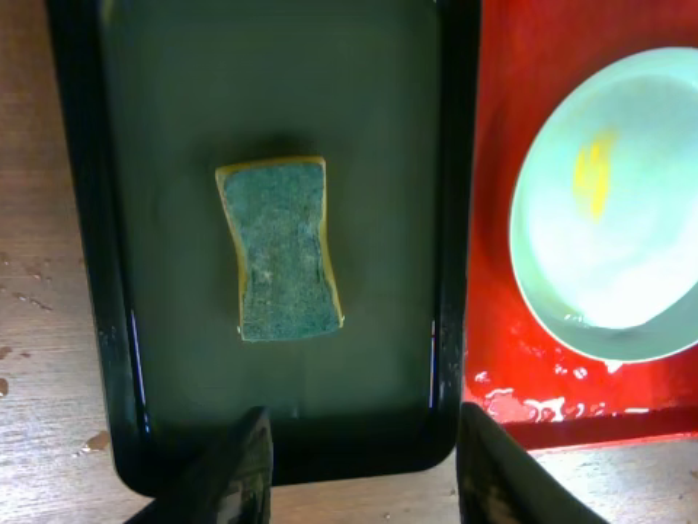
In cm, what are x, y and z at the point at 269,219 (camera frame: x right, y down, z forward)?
(-4.0, -2.2, 24.0)

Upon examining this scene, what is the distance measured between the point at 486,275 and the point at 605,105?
12.2 centimetres

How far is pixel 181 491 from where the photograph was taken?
6.3 cm

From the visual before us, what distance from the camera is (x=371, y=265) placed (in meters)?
0.278

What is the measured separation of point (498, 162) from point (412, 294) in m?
0.093

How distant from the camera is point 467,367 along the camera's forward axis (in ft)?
0.988

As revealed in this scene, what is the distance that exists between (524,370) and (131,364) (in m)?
0.241

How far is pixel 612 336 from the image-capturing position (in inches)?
12.01

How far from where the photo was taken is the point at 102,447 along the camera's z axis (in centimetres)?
28.7

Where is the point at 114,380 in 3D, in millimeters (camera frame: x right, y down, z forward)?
(-123, 62, 251)

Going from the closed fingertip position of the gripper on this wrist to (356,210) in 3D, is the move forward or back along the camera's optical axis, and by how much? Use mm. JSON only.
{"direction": "forward", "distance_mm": 175}

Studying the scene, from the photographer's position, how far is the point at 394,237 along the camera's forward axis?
0.276 meters

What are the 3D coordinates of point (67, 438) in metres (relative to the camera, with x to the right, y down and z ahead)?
(-0.166, 0.104, 0.283)

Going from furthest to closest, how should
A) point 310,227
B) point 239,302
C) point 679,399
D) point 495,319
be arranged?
point 679,399 → point 495,319 → point 239,302 → point 310,227

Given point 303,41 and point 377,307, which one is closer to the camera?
point 303,41

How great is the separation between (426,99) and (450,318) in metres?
0.125

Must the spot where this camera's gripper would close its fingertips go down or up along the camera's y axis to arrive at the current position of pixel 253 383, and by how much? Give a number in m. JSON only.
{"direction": "down", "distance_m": 0.039}

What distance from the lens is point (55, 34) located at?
0.661ft

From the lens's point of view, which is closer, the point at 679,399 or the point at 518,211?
the point at 518,211

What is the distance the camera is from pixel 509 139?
0.894 ft

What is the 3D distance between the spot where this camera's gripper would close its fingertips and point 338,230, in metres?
0.184

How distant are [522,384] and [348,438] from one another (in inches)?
4.74

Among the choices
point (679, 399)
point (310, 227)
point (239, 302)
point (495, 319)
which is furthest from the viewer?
point (679, 399)

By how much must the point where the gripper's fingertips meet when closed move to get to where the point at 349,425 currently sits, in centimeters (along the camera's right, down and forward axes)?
(-0.2, 7.0, 20.5)

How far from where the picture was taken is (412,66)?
10.06 inches

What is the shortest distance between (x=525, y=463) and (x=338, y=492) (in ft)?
0.905

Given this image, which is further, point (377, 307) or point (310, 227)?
point (377, 307)
